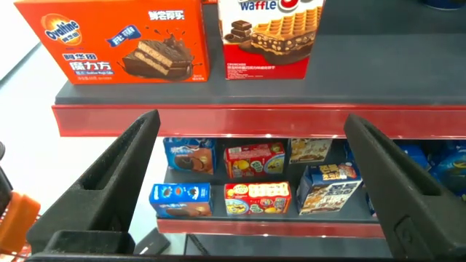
For the wafer box @ (267, 28) and the red box @ (253, 197), whose distance to the camera is larger? red box
I'd like the real length of the red box @ (253, 197), please. In centimeters, please. Just the number. 14.0
